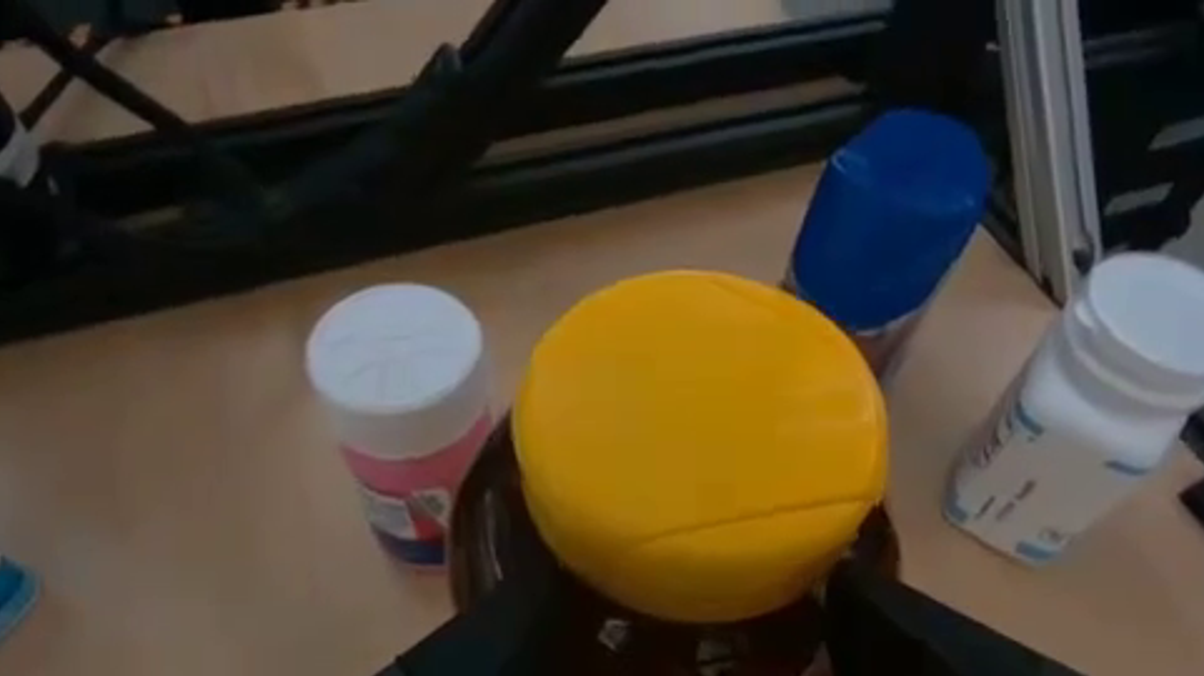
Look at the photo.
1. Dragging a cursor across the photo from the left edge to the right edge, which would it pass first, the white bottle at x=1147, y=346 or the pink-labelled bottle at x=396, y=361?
The pink-labelled bottle
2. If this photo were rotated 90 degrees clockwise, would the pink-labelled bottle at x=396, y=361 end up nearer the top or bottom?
Top
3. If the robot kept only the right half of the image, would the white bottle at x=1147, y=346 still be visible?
Yes
